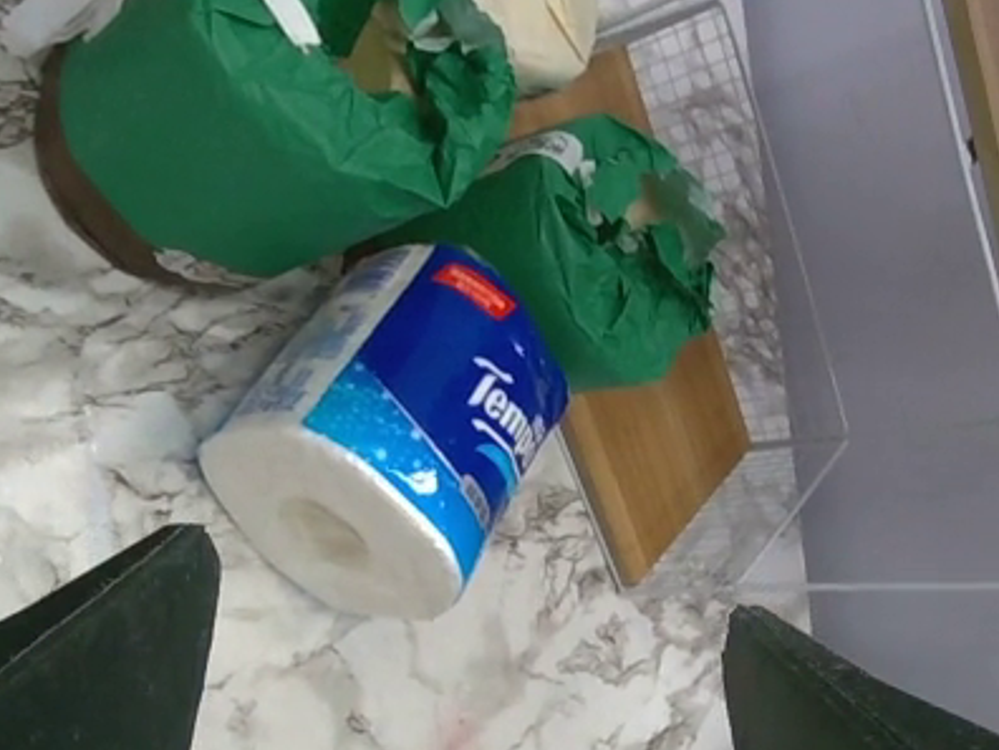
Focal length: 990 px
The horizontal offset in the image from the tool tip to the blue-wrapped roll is 30 millimeters to the left.
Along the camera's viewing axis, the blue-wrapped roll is 341 millimeters out.
